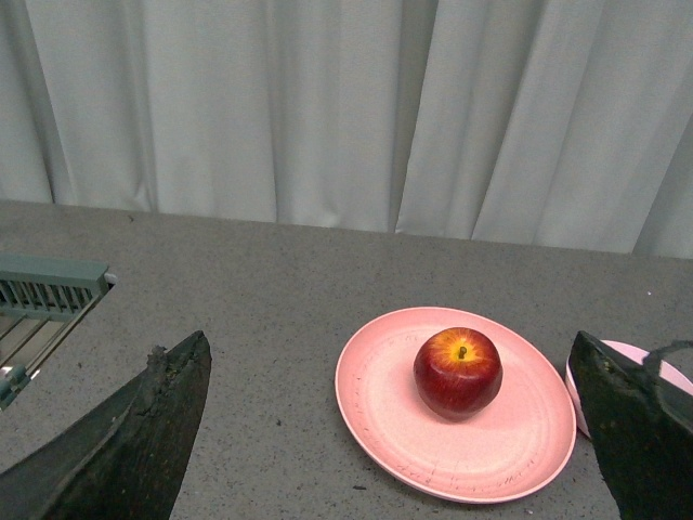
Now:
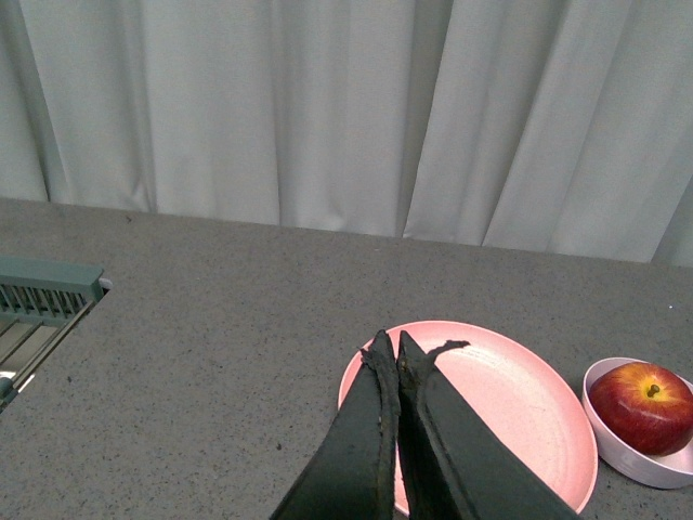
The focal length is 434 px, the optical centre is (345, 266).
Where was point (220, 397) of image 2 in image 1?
[223, 379]
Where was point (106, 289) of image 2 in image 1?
[112, 284]
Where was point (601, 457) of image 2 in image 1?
[579, 428]
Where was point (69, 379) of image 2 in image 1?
[80, 365]
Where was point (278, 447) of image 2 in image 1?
[278, 423]
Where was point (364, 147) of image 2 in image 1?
[356, 146]
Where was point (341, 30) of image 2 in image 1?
[333, 36]
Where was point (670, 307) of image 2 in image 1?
[649, 293]
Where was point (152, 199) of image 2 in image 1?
[153, 199]
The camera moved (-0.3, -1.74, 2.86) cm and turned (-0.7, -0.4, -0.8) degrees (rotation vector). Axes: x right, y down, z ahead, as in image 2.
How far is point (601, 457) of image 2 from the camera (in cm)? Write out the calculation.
In image 1: (579, 428)
Lens distortion: small
Corrected for the turn = (579, 428) rotated by (0.7, 0.4, 0.8) degrees = (580, 426)
Shift in y = 426 - 457 = -31 px
Pixels from centre = 426 - 266 = 160 px
Depth = (focal length × move down - pixels from centre × move ahead) / shift = (434 × (-1.74) - 160 × 2.86) / (-31) = (-755.16 - 457.6) / (-31) = -1212.76 / (-31) = 39.1 cm
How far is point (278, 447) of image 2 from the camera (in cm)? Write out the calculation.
In image 1: (278, 423)
Lens distortion: small
Corrected for the turn = (278, 423) rotated by (0.7, 0.4, 0.8) degrees = (279, 416)
Shift in y = 416 - 447 = -31 px
Pixels from centre = 416 - 266 = 150 px
Depth = (focal length × move down - pixels from centre × move ahead) / shift = (434 × (-1.74) - 150 × 2.86) / (-31) = (-755.16 - 429) / (-31) = -1184.16 / (-31) = 38.2 cm
